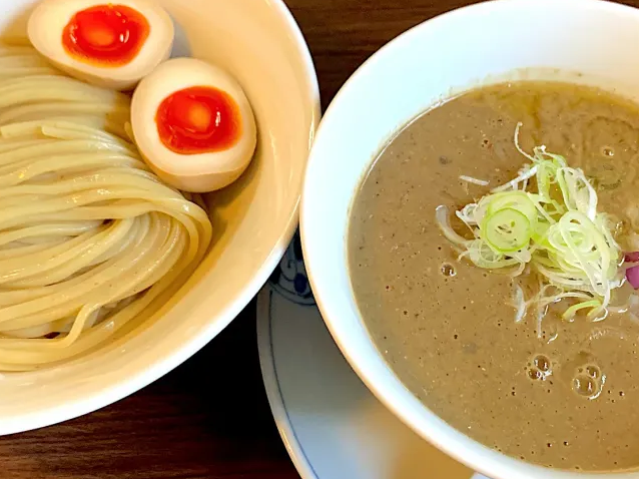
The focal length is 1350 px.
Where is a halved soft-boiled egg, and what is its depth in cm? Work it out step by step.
Pixel: (101, 34)
Opposite edges: (29, 21), (171, 46)
Size in the image = √((171 − 29)² + (46 − 21)²) = 144 px
Actual size ≈ 5.3 cm
Depth = focal length × actual size / size in the image = 1350 × 5.3 / 144 = 49.7 cm
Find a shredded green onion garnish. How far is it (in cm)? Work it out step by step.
Pixel: (543, 234)
Opposite edges: (489, 192), (615, 289)
Size in the image = √((615 − 489)² + (289 − 192)²) = 159 px
Actual size ≈ 5.0 cm
Depth = focal length × actual size / size in the image = 1350 × 5.0 / 159 = 42.5 cm
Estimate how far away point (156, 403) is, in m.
0.47
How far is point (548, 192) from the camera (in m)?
0.44
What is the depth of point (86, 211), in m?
0.47
